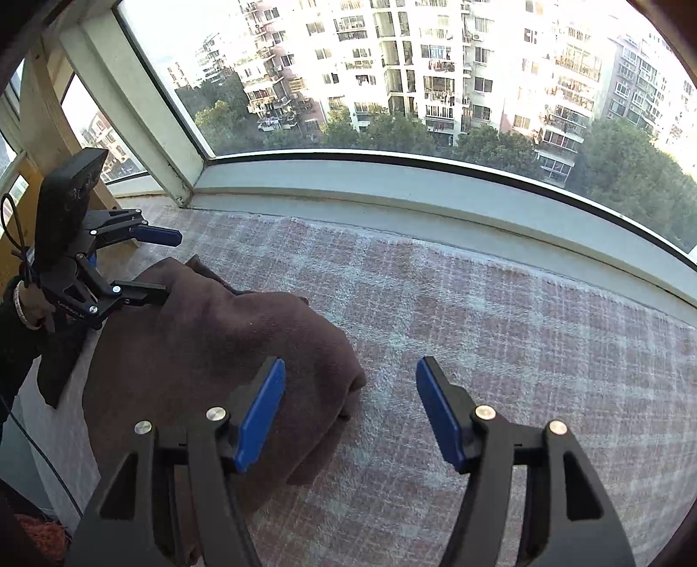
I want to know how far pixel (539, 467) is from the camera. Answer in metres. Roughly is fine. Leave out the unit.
0.05
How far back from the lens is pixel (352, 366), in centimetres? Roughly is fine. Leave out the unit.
13
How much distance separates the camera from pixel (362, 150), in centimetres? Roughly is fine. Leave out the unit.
23
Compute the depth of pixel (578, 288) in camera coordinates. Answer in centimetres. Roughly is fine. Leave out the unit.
16
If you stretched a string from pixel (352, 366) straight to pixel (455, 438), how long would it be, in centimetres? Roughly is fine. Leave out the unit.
7
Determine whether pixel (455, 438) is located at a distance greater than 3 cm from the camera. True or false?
True.
